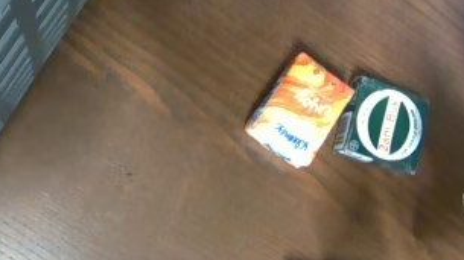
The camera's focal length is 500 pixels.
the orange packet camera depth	36.9 cm
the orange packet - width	5.3 cm
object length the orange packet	7.5 cm
